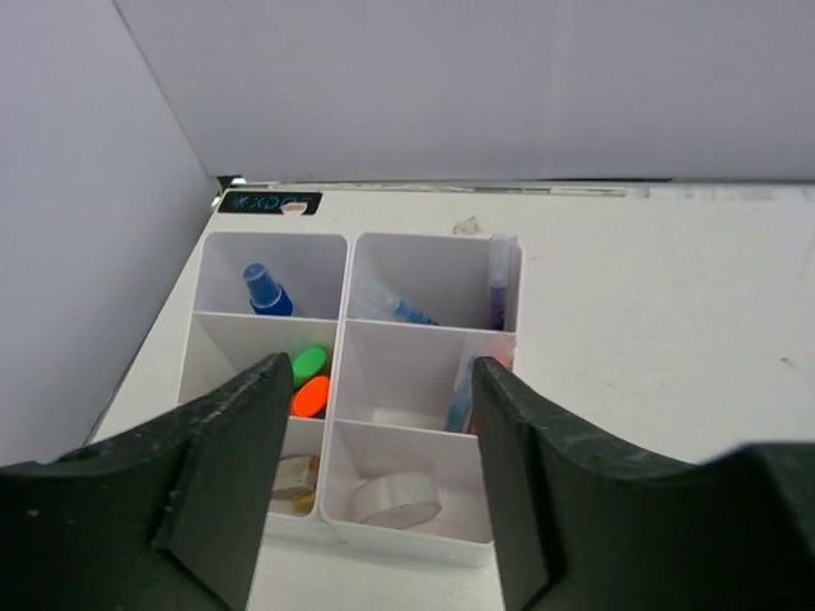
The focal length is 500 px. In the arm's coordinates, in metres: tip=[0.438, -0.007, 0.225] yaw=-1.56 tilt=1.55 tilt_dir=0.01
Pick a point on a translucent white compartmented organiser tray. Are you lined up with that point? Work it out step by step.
Translucent white compartmented organiser tray: pixel (395, 369)
Where the gripper would land if lowered vertically: (419, 542)
Error right in the picture ≈ -0.009 m
Error up in the picture ≈ 0.083 m
Picture right, in the arm's axes = (cos(yaw), sin(yaw)) = (cos(-1.56), sin(-1.56)) = (0.011, -1.000)
Picture up, in the arm's axes = (-sin(yaw), cos(yaw)) = (1.000, 0.011)
Move = error right × picture right + error up × picture up = -0.009 × (0.011, -1.000) + 0.083 × (1.000, 0.011) = (0.083, 0.010) m
Target = tip + move = (0.438, -0.007) + (0.083, 0.010) = (0.521, 0.003) m
Length of the move = √(0.083² + 0.010²) = 0.084 m
Lined up (within 0.02 m)? 0.084 ≥ 0.02, so no
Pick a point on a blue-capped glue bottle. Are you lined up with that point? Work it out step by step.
Blue-capped glue bottle: pixel (270, 299)
Where the gripper would land if lowered vertically: (419, 542)
Error right in the picture ≈ -0.080 m
Error up in the picture ≈ 0.109 m
Picture right, in the arm's axes = (cos(yaw), sin(yaw)) = (cos(-1.56), sin(-1.56)) = (0.011, -1.000)
Picture up, in the arm's axes = (-sin(yaw), cos(yaw)) = (1.000, 0.011)
Move = error right × picture right + error up × picture up = -0.080 × (0.011, -1.000) + 0.109 × (1.000, 0.011) = (0.108, 0.081) m
Target = tip + move = (0.438, -0.007) + (0.108, 0.081) = (0.546, 0.074) m
Length of the move = √(0.108² + 0.081²) = 0.135 m
Lined up (within 0.02 m)? 0.135 ≥ 0.02, so no
